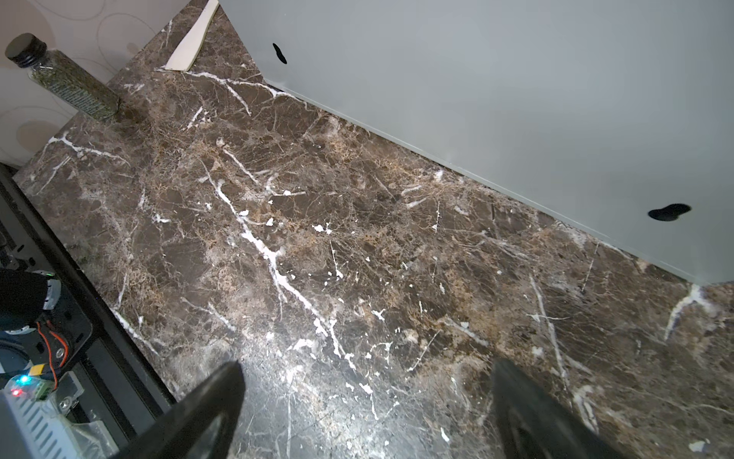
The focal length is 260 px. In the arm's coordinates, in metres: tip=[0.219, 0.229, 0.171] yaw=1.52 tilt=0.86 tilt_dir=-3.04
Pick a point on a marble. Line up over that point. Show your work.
Marble: pixel (266, 238)
Where the gripper would land: (394, 349)
Error right in the picture: about -0.145 m
Error up in the picture: about 0.113 m
Picture right, in the arm's axes = (cos(yaw), sin(yaw)) = (cos(1.52), sin(1.52)) = (0.051, 0.999)
Picture up, in the arm's axes = (-sin(yaw), cos(yaw)) = (-0.999, 0.051)
Move = error right * picture right + error up * picture up = -0.145 * (0.051, 0.999) + 0.113 * (-0.999, 0.051) = (-0.120, -0.139) m
Target = tip + move = (0.219, 0.229) + (-0.120, -0.139) = (0.099, 0.090) m
Length of the move = sqrt((-0.120)^2 + (-0.139)^2) = 0.184 m
Lined up already (within 0.02 m)? 0.184 >= 0.02, so no
